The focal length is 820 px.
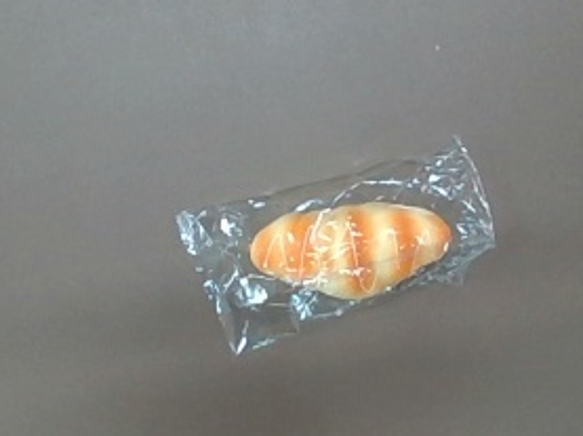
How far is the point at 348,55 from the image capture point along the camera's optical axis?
0.543 metres

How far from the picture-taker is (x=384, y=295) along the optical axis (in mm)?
563

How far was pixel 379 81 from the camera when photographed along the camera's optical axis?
54.6 centimetres

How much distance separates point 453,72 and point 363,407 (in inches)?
9.41

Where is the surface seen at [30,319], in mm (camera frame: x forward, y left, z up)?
(564, 181, -70)

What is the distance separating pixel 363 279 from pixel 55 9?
26.9 centimetres

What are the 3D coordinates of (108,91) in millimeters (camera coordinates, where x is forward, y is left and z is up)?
(545, 122, 84)

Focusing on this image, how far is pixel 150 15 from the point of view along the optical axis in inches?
21.19

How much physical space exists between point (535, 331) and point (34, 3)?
406 millimetres

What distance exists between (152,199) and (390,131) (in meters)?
0.167

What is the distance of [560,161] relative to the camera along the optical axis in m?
0.554

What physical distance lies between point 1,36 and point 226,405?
29.2 centimetres

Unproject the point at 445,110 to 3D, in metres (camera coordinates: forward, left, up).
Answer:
(0.549, -0.103, 0.072)

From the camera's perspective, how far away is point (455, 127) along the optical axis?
0.550m

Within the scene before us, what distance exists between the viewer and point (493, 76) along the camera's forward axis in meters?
0.546

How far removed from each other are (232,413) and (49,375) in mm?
131

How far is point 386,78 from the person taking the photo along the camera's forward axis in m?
0.546

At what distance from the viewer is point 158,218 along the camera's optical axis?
0.555 meters
